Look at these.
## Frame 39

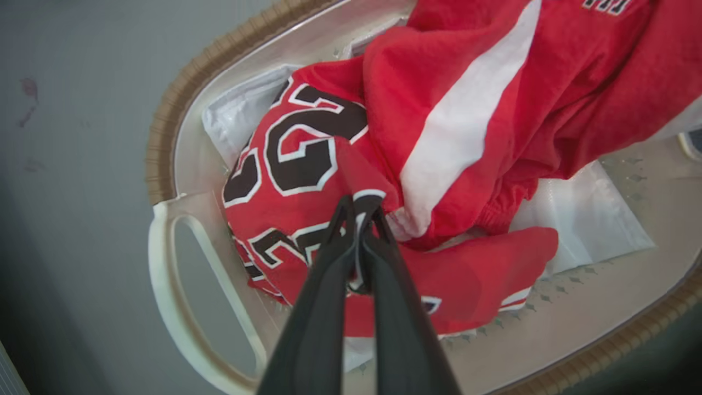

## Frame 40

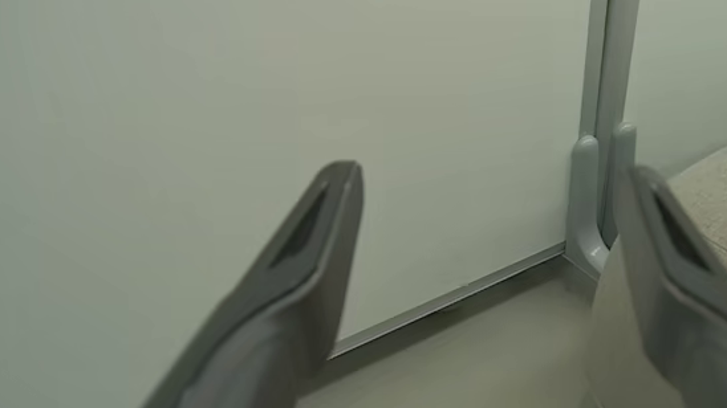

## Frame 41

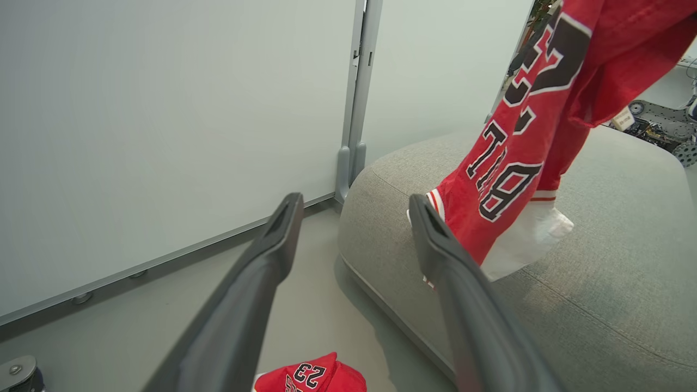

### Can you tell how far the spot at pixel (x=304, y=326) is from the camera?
562 mm

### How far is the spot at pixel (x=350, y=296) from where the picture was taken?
639 mm

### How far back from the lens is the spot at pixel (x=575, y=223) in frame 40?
849 mm

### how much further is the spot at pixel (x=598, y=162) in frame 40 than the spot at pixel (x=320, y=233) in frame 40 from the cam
740 mm

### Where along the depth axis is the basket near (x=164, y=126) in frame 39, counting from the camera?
133 mm

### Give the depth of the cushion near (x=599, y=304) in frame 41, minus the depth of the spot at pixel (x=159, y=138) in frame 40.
-269 mm

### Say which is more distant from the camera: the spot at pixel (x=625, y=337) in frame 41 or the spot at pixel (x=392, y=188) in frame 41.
the spot at pixel (x=392, y=188) in frame 41

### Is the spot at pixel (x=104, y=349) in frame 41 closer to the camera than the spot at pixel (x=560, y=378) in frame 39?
no

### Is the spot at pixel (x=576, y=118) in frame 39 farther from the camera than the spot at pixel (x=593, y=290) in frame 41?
no

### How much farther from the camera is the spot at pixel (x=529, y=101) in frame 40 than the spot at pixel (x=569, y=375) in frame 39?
599 mm

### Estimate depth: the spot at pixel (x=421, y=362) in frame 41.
527 mm

